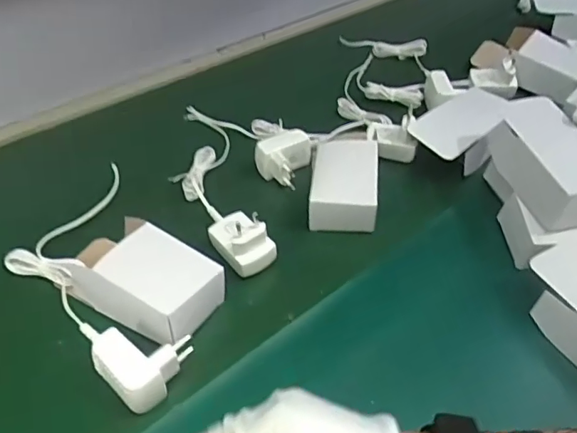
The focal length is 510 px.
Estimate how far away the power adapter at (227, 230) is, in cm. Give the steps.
Endpoints: (194, 155), (270, 265)
Actual size: about 13.4 cm
Apparent size = sqrt((270 - 194)^2 + (265 - 155)^2) = 134 px
Distance from the camera = focal length * actual size / apparent size = 510 * 13.4 / 134 = 51.0 cm
